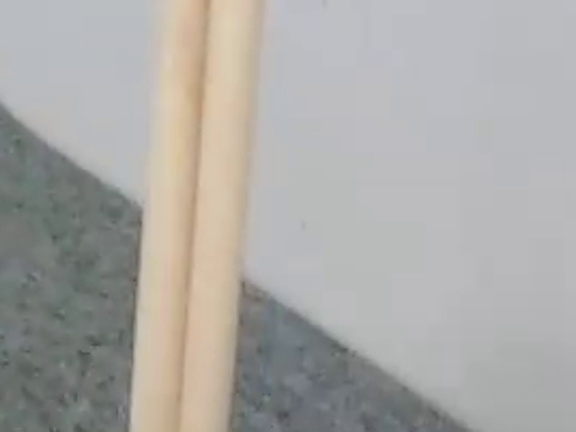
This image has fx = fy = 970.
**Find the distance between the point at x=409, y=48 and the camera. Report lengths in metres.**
0.361 metres.

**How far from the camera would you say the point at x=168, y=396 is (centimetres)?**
11.8 centimetres.

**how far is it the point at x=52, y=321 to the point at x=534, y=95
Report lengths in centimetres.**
21.2 centimetres.

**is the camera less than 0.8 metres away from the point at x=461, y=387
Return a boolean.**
True

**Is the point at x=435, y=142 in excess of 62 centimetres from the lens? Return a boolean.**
False

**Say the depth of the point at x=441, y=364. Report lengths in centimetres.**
43.0 centimetres.

